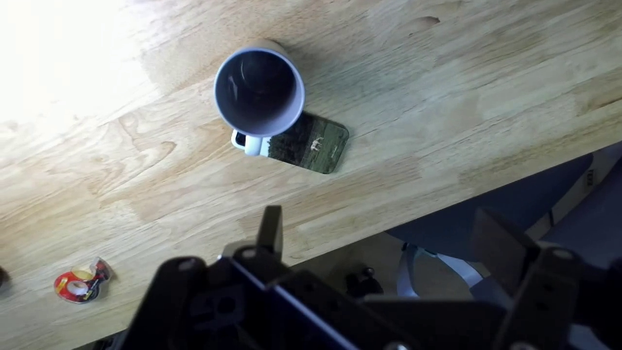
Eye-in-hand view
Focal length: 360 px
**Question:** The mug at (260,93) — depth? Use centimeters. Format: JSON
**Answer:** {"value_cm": 44.9}

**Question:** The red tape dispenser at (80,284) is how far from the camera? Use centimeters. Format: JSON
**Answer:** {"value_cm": 55.3}

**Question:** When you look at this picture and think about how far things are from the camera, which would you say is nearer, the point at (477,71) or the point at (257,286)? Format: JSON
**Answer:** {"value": "point at (257,286)"}

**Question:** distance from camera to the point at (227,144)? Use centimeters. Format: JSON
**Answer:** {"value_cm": 48.4}

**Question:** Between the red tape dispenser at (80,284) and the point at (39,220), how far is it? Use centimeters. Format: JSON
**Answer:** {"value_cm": 11.7}

